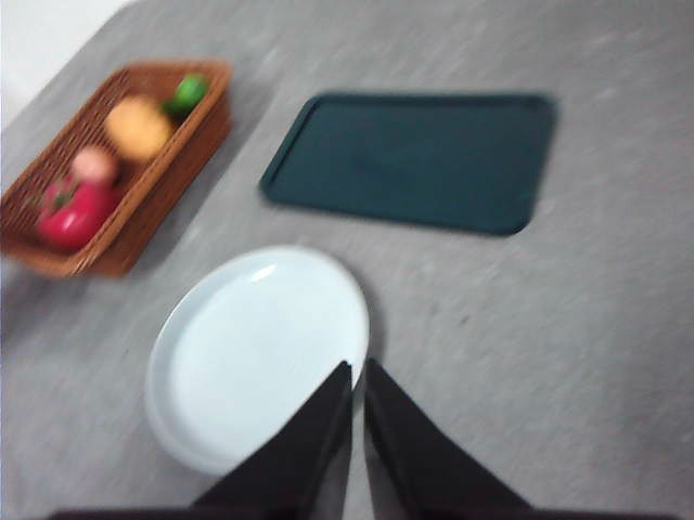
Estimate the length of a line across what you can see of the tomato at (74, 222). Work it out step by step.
Real size ≈ 7.3 cm
Opposite edges: (68, 249), (84, 183)
Size in the image = √((84 - 68)² + (249 - 183)²) = 68 px
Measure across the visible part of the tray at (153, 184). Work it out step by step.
Real size ≈ 27.5 cm
Opposite edges: (38, 272), (190, 60)
Size in the image = √((190 - 38)² + (272 - 60)²) = 261 px
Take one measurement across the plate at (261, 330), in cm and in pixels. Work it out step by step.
Real size ≈ 18.9 cm
Opposite edges: (150, 421), (353, 278)
Size in the image = √((353 - 150)² + (421 - 278)²) = 248 px
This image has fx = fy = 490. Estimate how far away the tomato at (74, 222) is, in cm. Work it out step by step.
Depth = focal length × real size / size in the image = 490 × 7.3 / 68 = 52.6 cm
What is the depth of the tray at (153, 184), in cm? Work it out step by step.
Depth = focal length × real size / size in the image = 490 × 27.5 / 261 = 51.6 cm
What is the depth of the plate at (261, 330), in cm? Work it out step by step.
Depth = focal length × real size / size in the image = 490 × 18.9 / 248 = 37.3 cm
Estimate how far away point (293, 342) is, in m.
0.392
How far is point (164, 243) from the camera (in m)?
0.508
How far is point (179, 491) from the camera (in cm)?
35.7
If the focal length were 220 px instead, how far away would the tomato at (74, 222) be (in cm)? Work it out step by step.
Depth = focal length × real size / size in the image = 220 × 7.3 / 68 = 23.6 cm
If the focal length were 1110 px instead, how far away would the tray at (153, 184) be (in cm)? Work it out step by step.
Depth = focal length × real size / size in the image = 1110 × 27.5 / 261 = 117.0 cm
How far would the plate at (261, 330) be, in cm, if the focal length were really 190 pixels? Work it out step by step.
Depth = focal length × real size / size in the image = 190 × 18.9 / 248 = 14.5 cm
